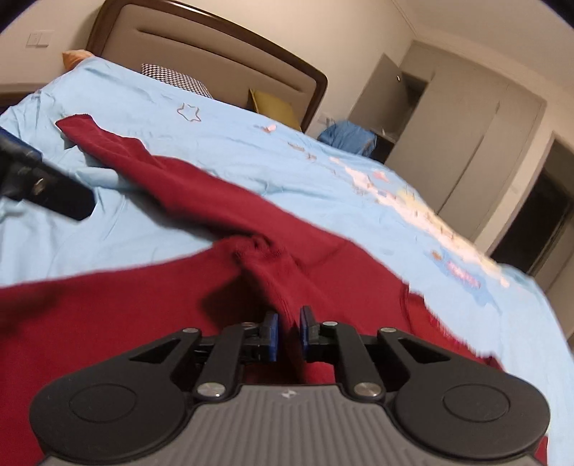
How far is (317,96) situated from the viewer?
2006mm

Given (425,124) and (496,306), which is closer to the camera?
(496,306)

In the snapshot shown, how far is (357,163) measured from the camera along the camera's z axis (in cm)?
132.3

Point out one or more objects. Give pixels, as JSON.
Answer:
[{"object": "sleeve", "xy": [118, 147]}, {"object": "sheet", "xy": [233, 143]}]

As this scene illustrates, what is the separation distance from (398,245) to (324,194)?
7.19 inches

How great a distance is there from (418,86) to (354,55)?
105.6 centimetres

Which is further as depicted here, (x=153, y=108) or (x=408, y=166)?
(x=408, y=166)

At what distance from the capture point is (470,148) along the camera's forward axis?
2.17 m

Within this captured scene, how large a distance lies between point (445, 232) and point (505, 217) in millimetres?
1749

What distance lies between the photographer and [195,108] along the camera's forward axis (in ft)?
2.17

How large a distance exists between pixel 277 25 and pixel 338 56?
0.76 m

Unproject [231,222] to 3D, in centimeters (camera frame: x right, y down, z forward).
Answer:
(-4.9, -2.3, 21.3)

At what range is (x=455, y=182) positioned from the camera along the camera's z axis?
7.676 ft

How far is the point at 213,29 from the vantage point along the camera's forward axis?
1.19 m

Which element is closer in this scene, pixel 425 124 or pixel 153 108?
pixel 153 108

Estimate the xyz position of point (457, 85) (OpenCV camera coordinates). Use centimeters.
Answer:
(190.1, -187.8, 213.7)

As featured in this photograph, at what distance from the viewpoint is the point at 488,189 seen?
6.881 feet

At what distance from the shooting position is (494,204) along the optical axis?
205.8cm
